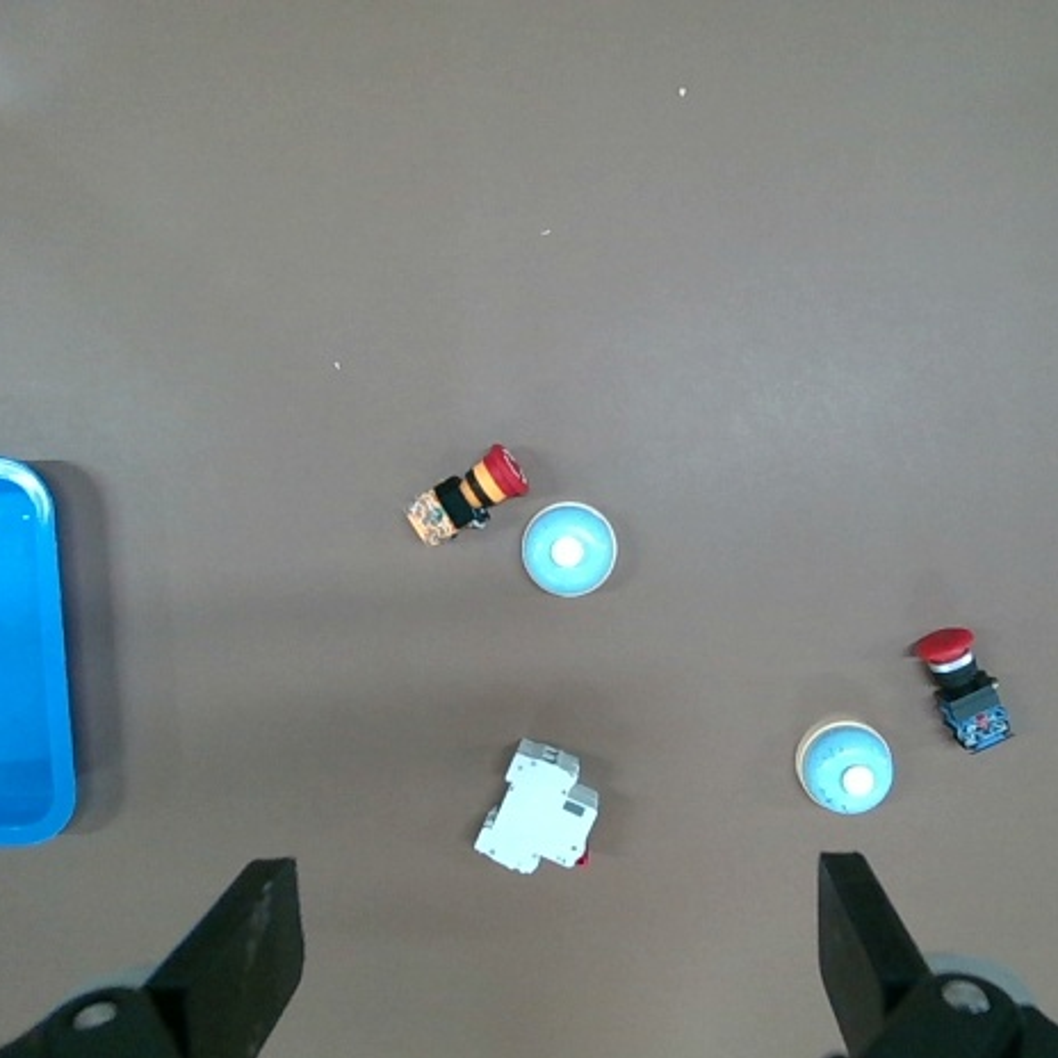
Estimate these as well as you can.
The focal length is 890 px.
How much jaw opening does the white plastic circuit breaker near 543,819 require? No need to be exact.
6 cm

I'm curious how long the white plastic circuit breaker near 543,819 is. No need to be exact.
8 cm, roughly.

